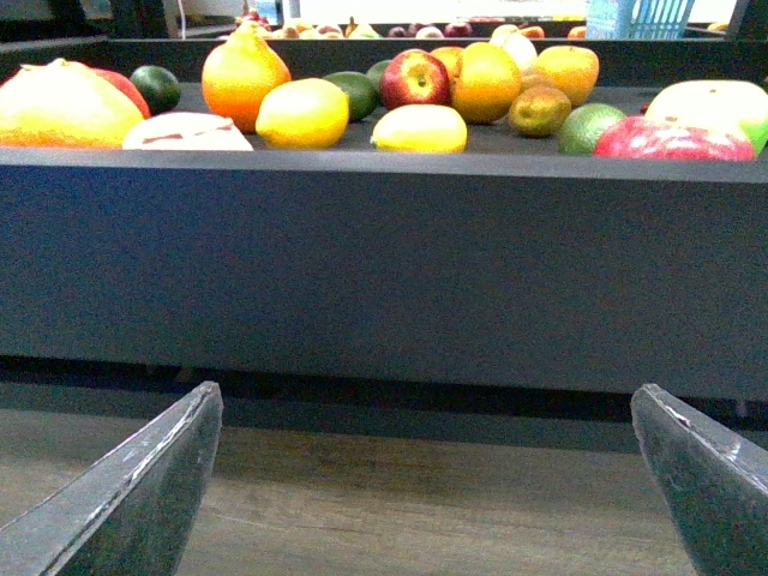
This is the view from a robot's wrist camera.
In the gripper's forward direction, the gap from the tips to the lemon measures 34.4 centimetres.
